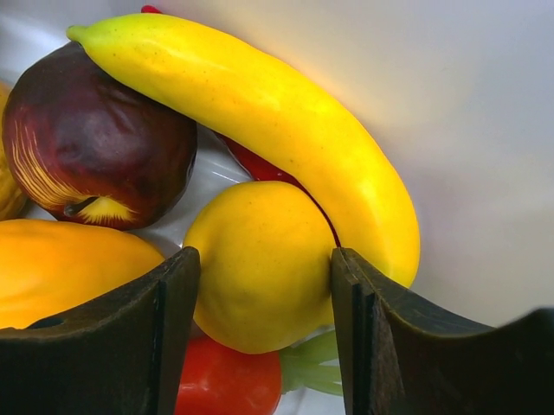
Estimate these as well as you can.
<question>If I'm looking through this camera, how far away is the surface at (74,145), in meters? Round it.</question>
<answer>0.13</answer>
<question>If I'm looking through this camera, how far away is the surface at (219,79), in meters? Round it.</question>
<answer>0.13</answer>
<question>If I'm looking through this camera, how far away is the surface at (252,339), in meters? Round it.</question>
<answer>0.14</answer>
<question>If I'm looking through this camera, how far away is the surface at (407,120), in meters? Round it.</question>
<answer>0.14</answer>
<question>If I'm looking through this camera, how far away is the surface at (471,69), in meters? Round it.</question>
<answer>0.11</answer>
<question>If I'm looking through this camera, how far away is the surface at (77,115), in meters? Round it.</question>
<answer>0.13</answer>
